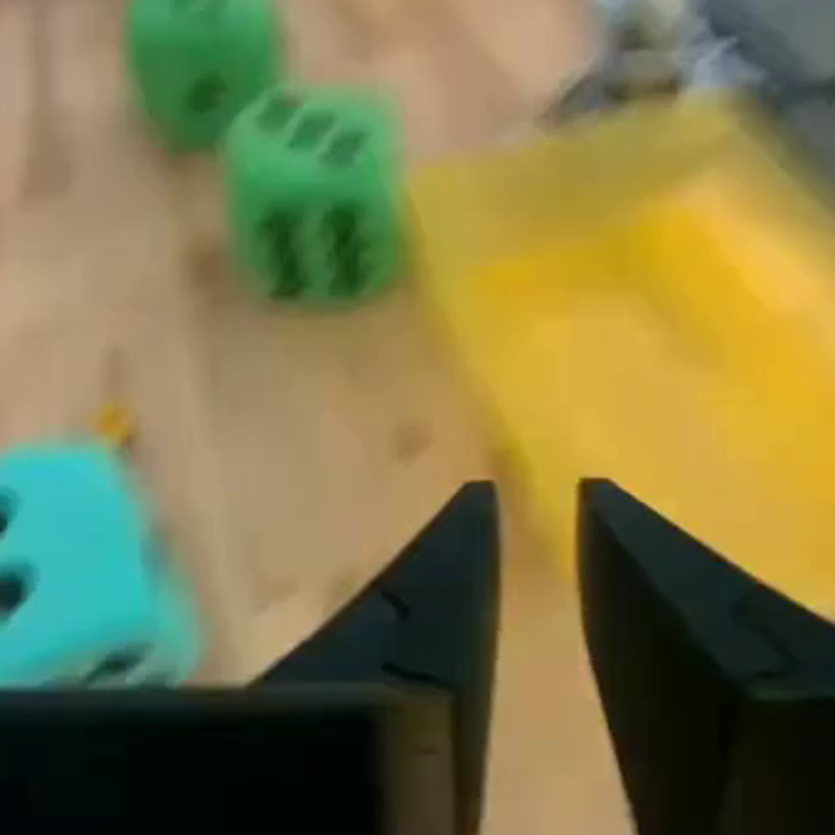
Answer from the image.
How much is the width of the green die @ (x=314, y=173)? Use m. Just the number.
0.078
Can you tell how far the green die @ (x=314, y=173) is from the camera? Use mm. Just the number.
359
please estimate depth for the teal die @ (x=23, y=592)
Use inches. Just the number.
9.7
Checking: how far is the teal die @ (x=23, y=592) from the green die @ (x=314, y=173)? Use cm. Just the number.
20.7
